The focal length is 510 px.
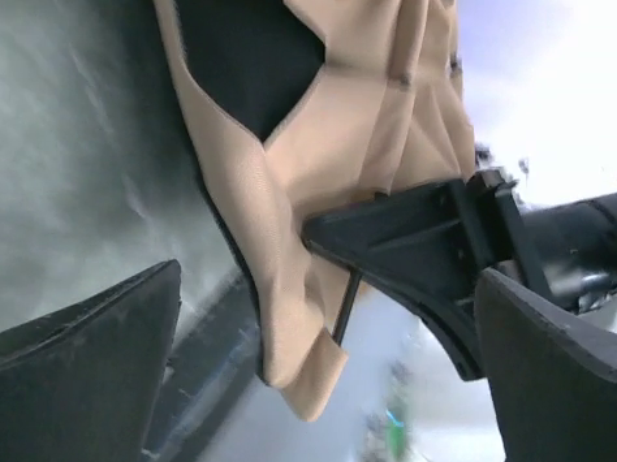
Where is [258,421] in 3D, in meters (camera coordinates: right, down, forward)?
(-0.049, 0.188, 0.514)

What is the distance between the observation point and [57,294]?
0.301 meters

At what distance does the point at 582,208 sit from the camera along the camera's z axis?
261 millimetres

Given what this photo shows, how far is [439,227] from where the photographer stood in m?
0.260

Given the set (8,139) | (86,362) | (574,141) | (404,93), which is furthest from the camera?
(574,141)

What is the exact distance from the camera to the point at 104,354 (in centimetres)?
11.0

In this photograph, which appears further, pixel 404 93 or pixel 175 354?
pixel 175 354

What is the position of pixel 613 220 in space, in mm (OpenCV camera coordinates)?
(159, -5, 252)

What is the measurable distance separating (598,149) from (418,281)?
0.725 metres

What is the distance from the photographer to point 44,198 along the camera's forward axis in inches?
11.19

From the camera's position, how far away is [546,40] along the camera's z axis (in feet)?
2.443

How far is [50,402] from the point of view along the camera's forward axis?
0.299ft

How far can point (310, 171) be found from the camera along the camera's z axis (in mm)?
280

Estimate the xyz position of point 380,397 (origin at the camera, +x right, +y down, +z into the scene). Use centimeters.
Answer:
(12.3, 28.0, 85.8)

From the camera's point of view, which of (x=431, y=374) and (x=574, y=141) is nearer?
(x=574, y=141)

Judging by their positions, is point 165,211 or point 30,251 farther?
point 165,211

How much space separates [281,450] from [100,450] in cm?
49.9

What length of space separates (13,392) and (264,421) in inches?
18.65

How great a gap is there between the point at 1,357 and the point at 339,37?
0.273 m

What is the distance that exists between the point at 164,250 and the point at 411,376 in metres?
0.768

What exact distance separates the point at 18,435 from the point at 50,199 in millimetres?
230

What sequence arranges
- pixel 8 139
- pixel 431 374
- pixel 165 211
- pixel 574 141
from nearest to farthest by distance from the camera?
1. pixel 8 139
2. pixel 165 211
3. pixel 574 141
4. pixel 431 374

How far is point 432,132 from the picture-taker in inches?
13.15
